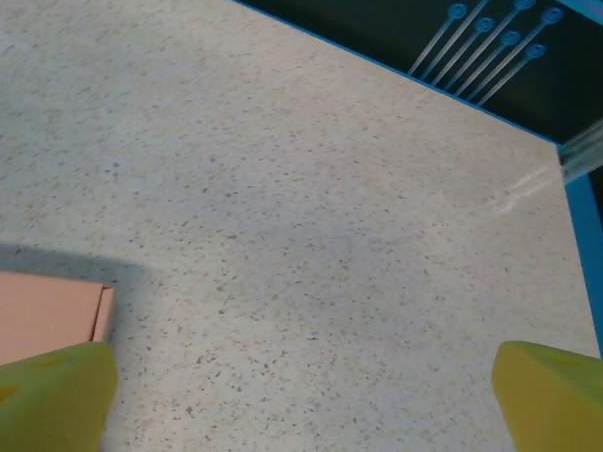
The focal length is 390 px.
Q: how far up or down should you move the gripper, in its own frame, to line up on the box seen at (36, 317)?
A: down by 2.8 inches
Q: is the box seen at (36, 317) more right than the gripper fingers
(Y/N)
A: N
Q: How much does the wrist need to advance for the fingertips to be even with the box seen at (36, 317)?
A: 3.9 inches
